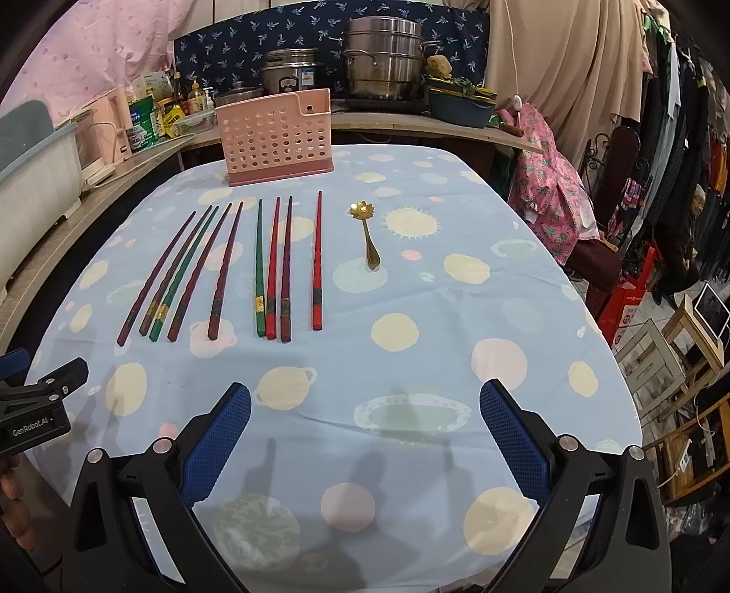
How far back from the lens is the spot at pixel [400, 250], in cm?
Answer: 28.3
Which object has the greater depth, the rice cooker at [292, 72] or the spot at pixel [346, 203]?
Answer: rice cooker at [292, 72]
Give the depth of the spot at pixel [458, 342] relative to the camera. I need it in cm.
Answer: 20.5
